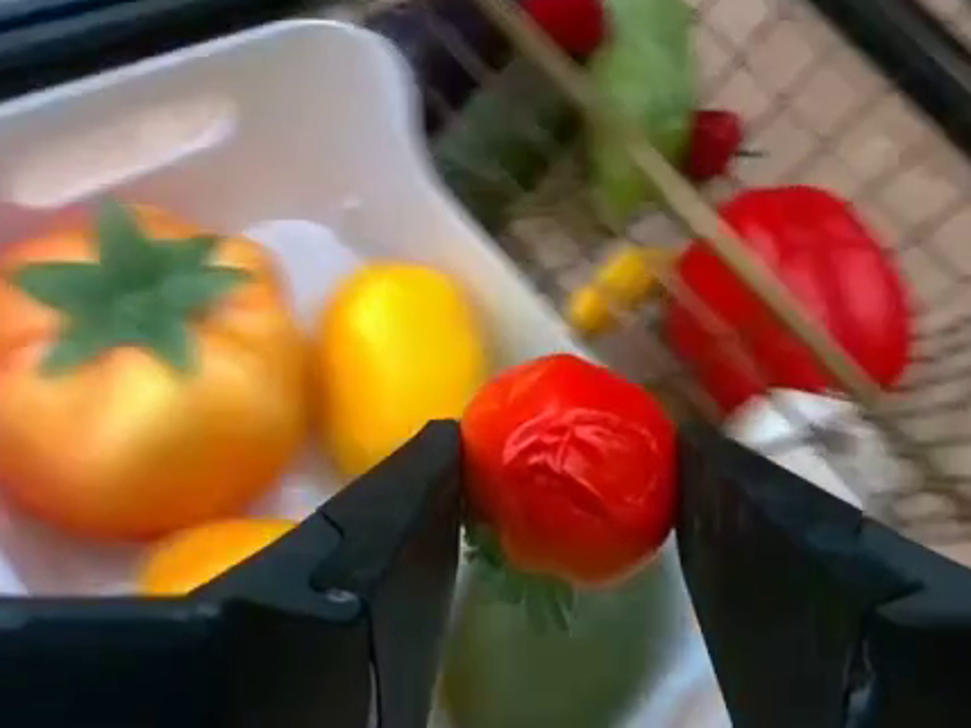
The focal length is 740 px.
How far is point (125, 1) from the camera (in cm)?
26.0
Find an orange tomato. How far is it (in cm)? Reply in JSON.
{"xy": [139, 445], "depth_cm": 15.0}
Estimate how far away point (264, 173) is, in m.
0.221
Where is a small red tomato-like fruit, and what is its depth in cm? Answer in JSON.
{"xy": [568, 425], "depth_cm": 9.6}
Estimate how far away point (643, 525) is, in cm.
9.5
